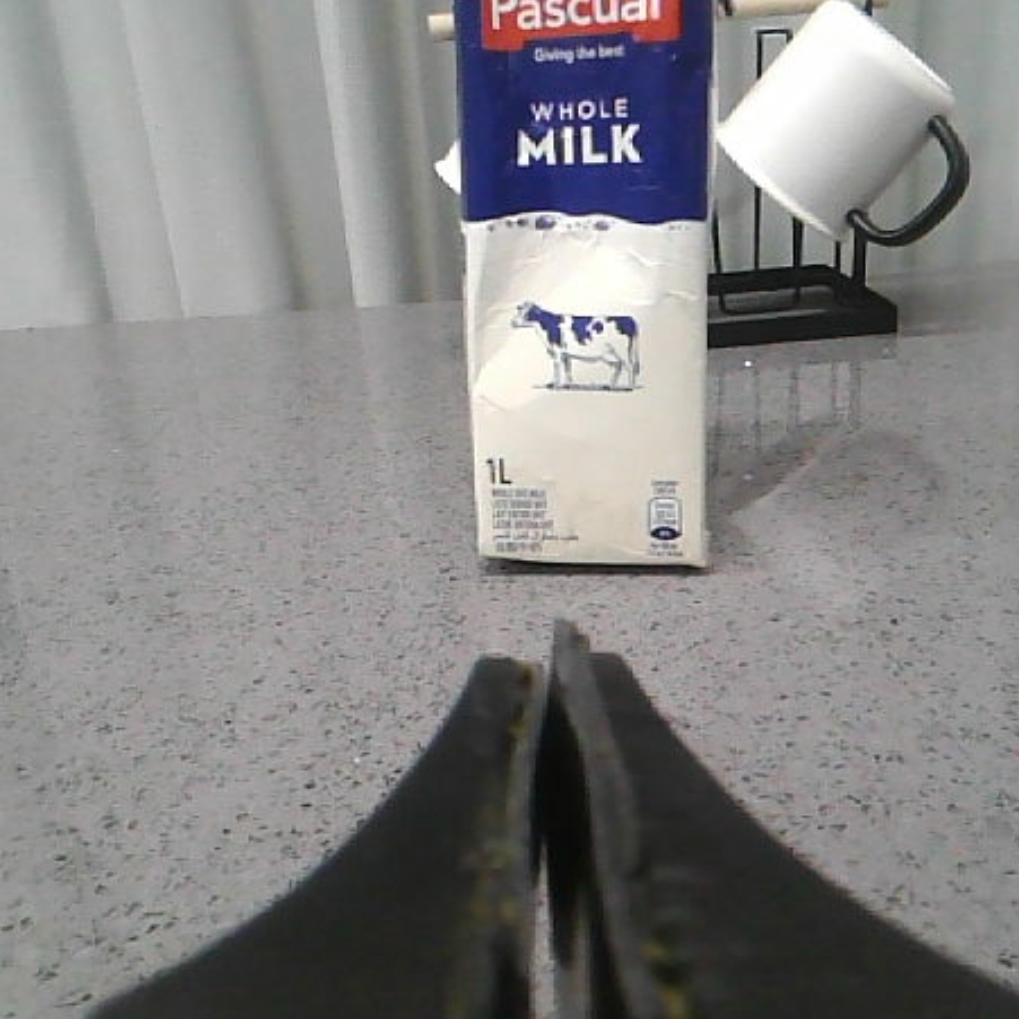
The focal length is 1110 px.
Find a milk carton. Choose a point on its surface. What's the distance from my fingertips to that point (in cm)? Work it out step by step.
Where the fingertips would meet: at (539, 793), depth ≈ 11.6 cm
Milk carton: at (588, 274), depth ≈ 32.4 cm
Ahead = object depth - fingertip depth = 32.4 - 11.6 = 20.8 cm
Right of the fingertips ≈ 1.3 cm
Down from the fingertips ≈ -9.2 cm
Total distance = sqrt(ahead^2 + right^2 + down^2) = sqrt(20.8^2 + 1.3^2 + (-9.2)^2) = 22.8 cm
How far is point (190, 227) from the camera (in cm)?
74.8
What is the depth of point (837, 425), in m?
0.48
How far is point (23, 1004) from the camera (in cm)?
21.2
